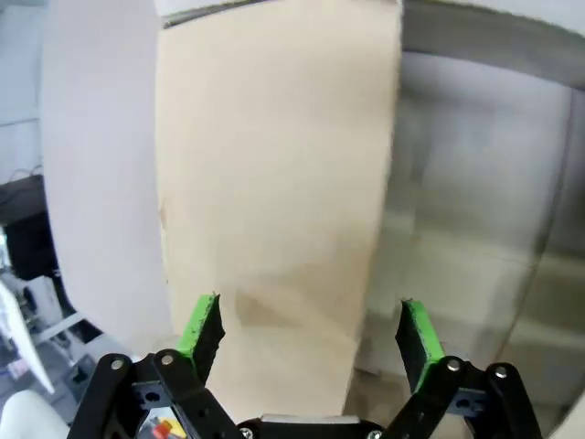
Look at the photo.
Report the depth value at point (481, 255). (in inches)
7.8
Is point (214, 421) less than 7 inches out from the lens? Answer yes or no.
Yes
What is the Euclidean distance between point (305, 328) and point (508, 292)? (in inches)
6.0
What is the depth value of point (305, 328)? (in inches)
5.9
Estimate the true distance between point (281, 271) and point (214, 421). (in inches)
3.1
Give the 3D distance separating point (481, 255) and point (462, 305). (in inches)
1.6
